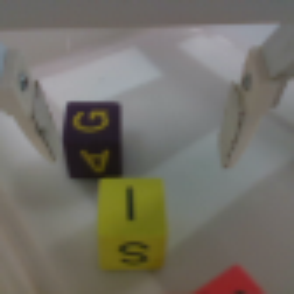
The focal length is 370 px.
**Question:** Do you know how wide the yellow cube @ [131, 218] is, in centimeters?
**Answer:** 3.1 centimeters

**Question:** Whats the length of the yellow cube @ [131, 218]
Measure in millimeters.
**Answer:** 44 millimeters

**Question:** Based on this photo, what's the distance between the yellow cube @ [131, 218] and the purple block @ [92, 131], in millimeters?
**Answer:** 63 millimeters

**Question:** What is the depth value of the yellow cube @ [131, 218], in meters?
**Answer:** 0.176 meters

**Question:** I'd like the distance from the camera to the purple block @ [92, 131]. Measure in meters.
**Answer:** 0.214 meters

